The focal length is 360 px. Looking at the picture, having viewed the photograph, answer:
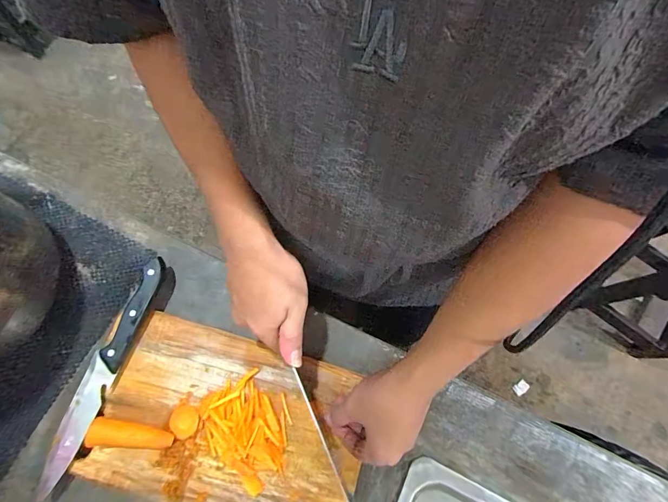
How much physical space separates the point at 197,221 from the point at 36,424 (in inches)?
39.34

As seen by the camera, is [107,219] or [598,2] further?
[107,219]

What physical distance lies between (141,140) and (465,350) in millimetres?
1560

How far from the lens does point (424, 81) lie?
0.546 ft

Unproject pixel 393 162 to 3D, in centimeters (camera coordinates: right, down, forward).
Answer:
(3.5, -5.2, 21.1)

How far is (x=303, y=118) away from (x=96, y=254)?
40.2cm

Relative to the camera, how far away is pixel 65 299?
0.43m

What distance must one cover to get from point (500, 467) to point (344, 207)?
1.161 feet

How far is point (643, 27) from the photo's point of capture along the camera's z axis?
0.421 feet

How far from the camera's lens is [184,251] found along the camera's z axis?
0.46 meters

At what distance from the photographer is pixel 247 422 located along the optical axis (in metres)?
0.39

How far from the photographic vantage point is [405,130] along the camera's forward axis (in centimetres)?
19.2

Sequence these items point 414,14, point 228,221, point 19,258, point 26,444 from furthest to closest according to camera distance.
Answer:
1. point 19,258
2. point 26,444
3. point 228,221
4. point 414,14

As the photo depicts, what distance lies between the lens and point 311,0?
0.15m

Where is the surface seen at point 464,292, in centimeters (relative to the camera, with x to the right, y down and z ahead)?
(11.0, 3.5, 30.4)

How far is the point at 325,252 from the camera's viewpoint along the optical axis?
31.4 cm

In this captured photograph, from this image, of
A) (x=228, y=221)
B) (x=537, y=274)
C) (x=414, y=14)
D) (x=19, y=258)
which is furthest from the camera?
(x=19, y=258)

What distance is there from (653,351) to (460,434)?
1.15 metres

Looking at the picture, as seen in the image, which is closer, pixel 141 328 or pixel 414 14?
pixel 414 14

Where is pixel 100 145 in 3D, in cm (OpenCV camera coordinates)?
(-92.5, -42.0, 142.8)

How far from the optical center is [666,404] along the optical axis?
1.24 meters

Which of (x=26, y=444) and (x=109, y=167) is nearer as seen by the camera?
(x=26, y=444)

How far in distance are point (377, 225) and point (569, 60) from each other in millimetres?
145
